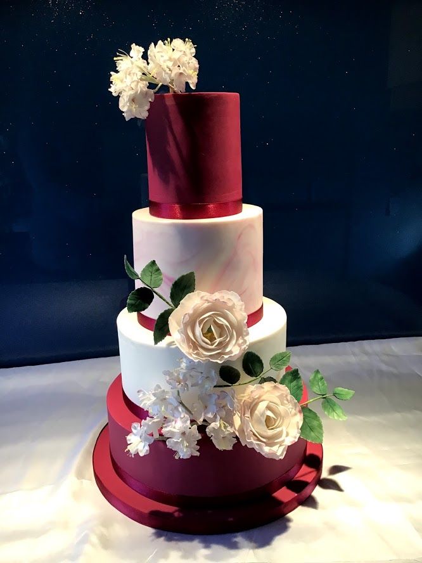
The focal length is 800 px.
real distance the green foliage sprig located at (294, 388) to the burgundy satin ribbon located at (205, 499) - 180 millimetres.
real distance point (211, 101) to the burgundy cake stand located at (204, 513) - 510 millimetres.
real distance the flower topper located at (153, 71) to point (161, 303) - 286 millimetres.
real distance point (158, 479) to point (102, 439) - 187 millimetres.
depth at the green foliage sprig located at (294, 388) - 994 millimetres.
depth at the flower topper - 967 millimetres.
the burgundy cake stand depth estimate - 998 millimetres.
